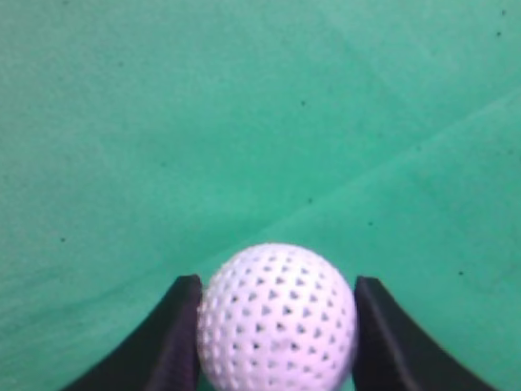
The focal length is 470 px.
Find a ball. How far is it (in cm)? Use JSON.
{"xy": [277, 329], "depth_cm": 9.7}
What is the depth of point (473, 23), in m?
0.140
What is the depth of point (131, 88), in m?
0.130
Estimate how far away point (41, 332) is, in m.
0.130
